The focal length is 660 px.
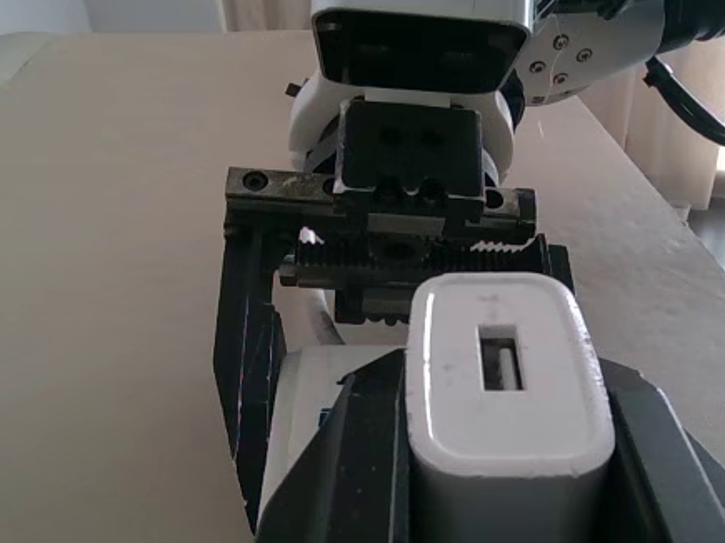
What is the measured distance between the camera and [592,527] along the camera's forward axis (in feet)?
0.225

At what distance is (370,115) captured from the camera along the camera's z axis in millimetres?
156

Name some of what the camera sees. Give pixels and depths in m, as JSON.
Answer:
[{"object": "charger", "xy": [497, 472], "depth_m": 0.065}]

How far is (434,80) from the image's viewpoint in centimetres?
14.9

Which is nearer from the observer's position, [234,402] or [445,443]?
[445,443]

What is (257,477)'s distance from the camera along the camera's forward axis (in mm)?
137

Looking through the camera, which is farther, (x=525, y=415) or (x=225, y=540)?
(x=225, y=540)

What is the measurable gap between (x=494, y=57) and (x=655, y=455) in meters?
0.096

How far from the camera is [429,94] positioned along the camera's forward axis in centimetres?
15.7

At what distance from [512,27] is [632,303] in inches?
5.52

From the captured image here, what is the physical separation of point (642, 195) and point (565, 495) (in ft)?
0.879

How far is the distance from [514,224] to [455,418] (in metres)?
0.107

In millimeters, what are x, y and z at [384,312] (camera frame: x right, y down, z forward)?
(6, 11, 182)

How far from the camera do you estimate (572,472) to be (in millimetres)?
64

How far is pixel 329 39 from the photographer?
0.441 feet

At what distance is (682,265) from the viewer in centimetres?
25.0

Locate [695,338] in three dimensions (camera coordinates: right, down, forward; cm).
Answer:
(11.3, 2.3, 21.3)

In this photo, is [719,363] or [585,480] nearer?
[585,480]
